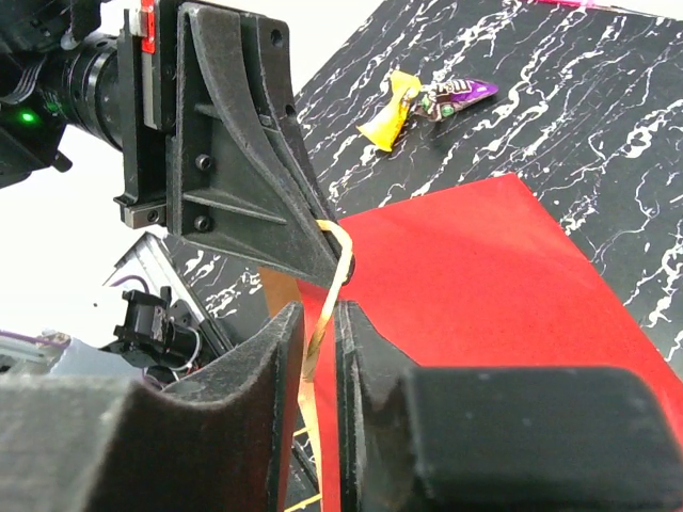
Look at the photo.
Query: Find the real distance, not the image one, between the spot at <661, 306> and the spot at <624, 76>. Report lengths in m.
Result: About 0.303 meters
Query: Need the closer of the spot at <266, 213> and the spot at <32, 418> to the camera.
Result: The spot at <32, 418>
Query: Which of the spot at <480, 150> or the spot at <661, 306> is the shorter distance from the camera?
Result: The spot at <661, 306>
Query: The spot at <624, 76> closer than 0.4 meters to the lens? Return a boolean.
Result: False
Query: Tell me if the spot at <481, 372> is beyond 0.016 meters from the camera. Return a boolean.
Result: True
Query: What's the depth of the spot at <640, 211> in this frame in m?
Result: About 0.436 meters
